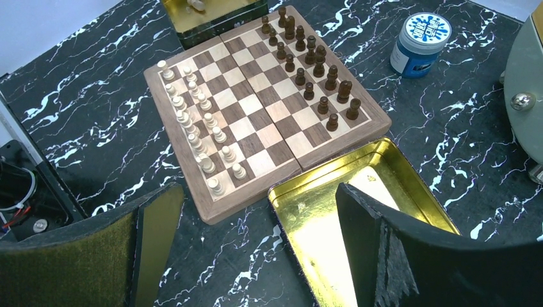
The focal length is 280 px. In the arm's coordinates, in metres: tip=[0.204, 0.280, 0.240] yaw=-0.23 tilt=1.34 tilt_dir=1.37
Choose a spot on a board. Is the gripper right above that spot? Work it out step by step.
Board: pixel (272, 124)
Going straight down, the gripper lands at: (285, 249)
Offset right in the image ≈ -0.011 m
Offset up in the image ≈ 0.167 m
Image right, in the arm's axes = (cos(yaw), sin(yaw)) = (cos(-0.23), sin(-0.23)) = (0.974, -0.228)
Image up, in the arm's axes = (-sin(yaw), cos(yaw)) = (0.228, 0.974)
Move = offset right × image right + offset up × image up = -0.011 × (0.974, -0.228) + 0.167 × (0.228, 0.974) = (0.027, 0.165) m
Goal = tip + move = (0.204, 0.280) + (0.027, 0.165) = (0.231, 0.445) m
Length of the move = √(0.027² + 0.165²) = 0.167 m
Lined up (within 0.02 m)? 0.167 ≥ 0.02, so no
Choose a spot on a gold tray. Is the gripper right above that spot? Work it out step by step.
Gold tray: pixel (374, 167)
Going straight down, the gripper lands at: (285, 249)
Offset right in the image ≈ 0.124 m
Offset up in the image ≈ 0.102 m
Image right, in the arm's axes = (cos(yaw), sin(yaw)) = (cos(-0.23), sin(-0.23)) = (0.974, -0.228)
Image up, in the arm's axes = (-sin(yaw), cos(yaw)) = (0.228, 0.974)
Move = offset right × image right + offset up × image up = 0.124 × (0.974, -0.228) + 0.102 × (0.228, 0.974) = (0.144, 0.071) m
Goal = tip + move = (0.204, 0.280) + (0.144, 0.071) = (0.348, 0.351) m
Length of the move = √(0.144² + 0.071²) = 0.161 m
Lined up (within 0.02 m)? 0.161 ≥ 0.02, so no
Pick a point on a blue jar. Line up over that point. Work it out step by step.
Blue jar: pixel (424, 34)
Going straight down, the gripper lands at: (285, 249)
Offset right in the image ≈ 0.208 m
Offset up in the image ≈ 0.268 m
Image right, in the arm's axes = (cos(yaw), sin(yaw)) = (cos(-0.23), sin(-0.23)) = (0.974, -0.228)
Image up, in the arm's axes = (-sin(yaw), cos(yaw)) = (0.228, 0.974)
Move = offset right × image right + offset up × image up = 0.208 × (0.974, -0.228) + 0.268 × (0.228, 0.974) = (0.264, 0.214) m
Goal = tip + move = (0.204, 0.280) + (0.264, 0.214) = (0.468, 0.494) m
Length of the move = √(0.264² + 0.214²) = 0.340 m
Lined up to begin with (within 0.02 m)? 0.340 ≥ 0.02, so no
